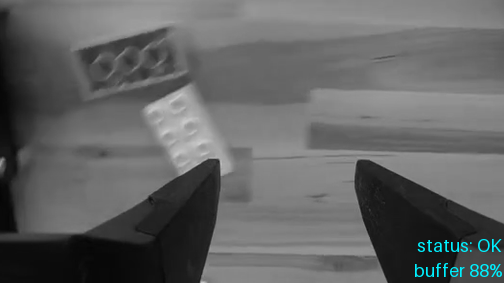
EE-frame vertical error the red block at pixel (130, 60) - up by 2.6 cm
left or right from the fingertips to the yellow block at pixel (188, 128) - left
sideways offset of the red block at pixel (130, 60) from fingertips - left by 9.3 cm
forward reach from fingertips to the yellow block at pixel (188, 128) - 9.0 cm
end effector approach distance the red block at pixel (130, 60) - 9.5 cm
